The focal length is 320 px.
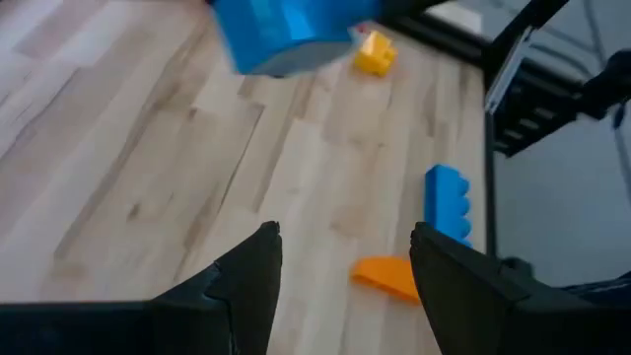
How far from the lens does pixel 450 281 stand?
3.12 inches

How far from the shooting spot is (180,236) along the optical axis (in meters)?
0.350

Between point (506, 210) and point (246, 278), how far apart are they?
1.889m

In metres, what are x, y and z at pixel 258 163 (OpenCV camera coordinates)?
(-0.077, -0.023, 0.413)

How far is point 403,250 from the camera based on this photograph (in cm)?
41.7

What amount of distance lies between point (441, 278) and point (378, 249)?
1.092 feet

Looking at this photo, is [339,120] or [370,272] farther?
[339,120]

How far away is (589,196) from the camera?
189.7 centimetres

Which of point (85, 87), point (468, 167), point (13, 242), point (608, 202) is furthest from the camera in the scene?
point (608, 202)

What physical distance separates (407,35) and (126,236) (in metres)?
0.577

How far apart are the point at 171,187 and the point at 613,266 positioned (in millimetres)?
2281

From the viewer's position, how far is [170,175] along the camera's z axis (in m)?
0.375

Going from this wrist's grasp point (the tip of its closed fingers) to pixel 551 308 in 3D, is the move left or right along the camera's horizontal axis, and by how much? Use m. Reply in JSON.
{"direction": "right", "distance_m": 0.029}

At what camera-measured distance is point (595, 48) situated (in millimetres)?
2653

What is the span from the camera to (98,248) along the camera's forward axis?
323mm

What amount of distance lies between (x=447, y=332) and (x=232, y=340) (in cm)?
5.4

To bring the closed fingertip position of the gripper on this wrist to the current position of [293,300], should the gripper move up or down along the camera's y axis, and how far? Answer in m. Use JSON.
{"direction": "down", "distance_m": 0.114}

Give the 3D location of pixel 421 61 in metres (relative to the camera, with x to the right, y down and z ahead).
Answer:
(0.192, -0.222, 0.592)

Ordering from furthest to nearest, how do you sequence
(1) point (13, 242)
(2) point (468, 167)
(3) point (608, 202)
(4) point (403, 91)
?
(3) point (608, 202)
(4) point (403, 91)
(2) point (468, 167)
(1) point (13, 242)

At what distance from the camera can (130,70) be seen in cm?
41.8

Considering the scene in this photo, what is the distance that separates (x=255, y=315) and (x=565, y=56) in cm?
90.7

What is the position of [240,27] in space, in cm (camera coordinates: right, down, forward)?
(-3.1, -6.2, 12.8)

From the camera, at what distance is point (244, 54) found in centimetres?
13.0

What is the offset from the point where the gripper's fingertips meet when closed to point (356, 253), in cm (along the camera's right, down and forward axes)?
(3.7, 7.2, 28.8)

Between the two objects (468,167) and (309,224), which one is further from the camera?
(468,167)

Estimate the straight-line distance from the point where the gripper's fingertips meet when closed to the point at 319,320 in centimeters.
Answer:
27.8
